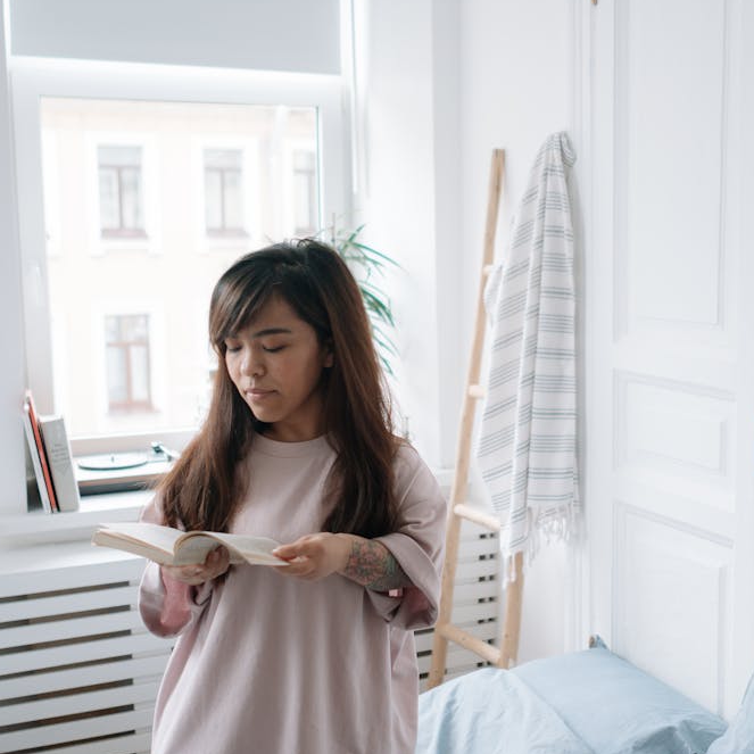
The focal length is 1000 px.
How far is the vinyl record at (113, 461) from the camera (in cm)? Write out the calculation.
Edge pixels: (76, 465), (149, 460)
Actual size ≈ 20.4 cm
Size in pixels = √((149 − 76)² + (465 − 460)²) = 73 px
Distance from the camera = focal length × actual size ÷ size in pixels = 1000 × 20.4 ÷ 73 = 279.5 cm
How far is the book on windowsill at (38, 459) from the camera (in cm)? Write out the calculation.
Edge pixels: (25, 393), (51, 513)
Actual size ≈ 30.6 cm
Size in pixels = √((51 − 25)² + (513 − 393)²) = 123 px
Distance from the camera = focal length × actual size ÷ size in pixels = 1000 × 30.6 ÷ 123 = 248.8 cm
